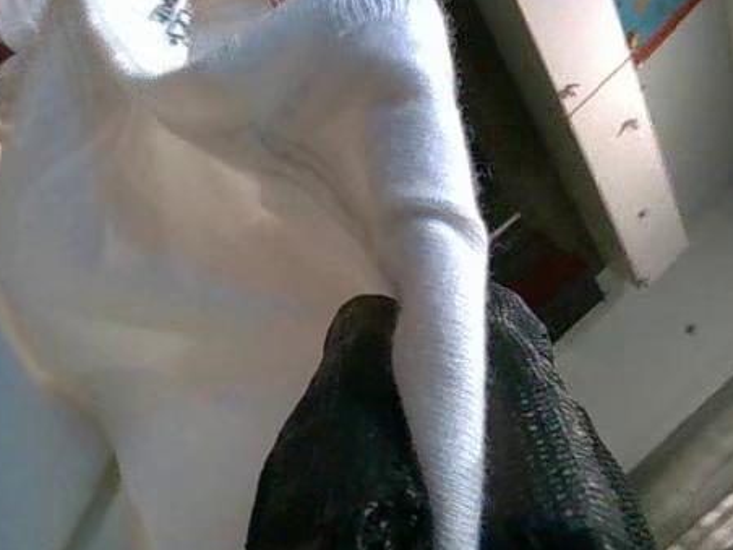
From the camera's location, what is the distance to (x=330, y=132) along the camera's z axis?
3.03 inches

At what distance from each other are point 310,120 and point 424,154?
0.019 metres

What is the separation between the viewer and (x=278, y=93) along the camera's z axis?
0.078 metres

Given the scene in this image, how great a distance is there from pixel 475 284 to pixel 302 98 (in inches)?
1.21

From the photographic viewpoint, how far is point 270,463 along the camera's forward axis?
2.53 inches

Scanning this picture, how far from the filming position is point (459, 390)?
0.062m

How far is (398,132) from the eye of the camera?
0.066 metres

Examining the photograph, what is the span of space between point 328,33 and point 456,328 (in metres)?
0.034

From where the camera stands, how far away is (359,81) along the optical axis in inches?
2.71

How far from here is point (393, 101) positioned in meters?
0.067

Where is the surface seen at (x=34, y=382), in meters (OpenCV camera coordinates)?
(-0.112, 0.036, 0.221)

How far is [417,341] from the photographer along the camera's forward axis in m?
0.064

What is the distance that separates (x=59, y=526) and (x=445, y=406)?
0.187m

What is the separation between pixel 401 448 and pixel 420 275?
0.055ft

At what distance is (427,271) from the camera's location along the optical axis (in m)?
0.065

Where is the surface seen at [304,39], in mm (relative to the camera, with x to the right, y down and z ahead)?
(-7, -26, 71)

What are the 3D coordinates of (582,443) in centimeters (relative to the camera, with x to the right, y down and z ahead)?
(2.1, 1.6, 6.2)
